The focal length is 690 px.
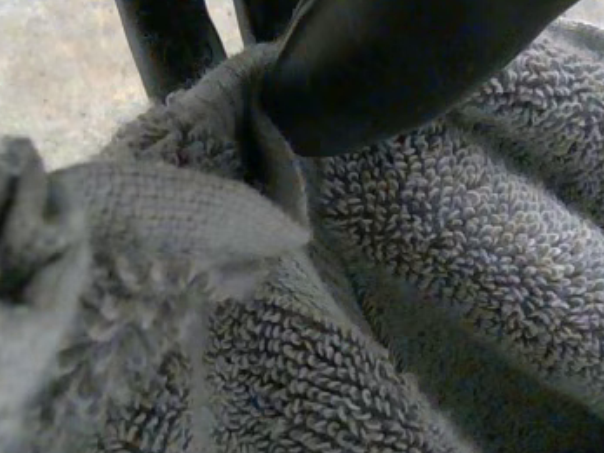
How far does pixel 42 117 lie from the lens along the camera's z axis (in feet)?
1.946

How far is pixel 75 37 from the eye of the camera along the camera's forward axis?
0.585 m

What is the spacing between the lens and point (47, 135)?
59.7 cm

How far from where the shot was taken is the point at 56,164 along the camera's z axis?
1.981 feet

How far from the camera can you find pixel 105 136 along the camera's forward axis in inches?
23.93
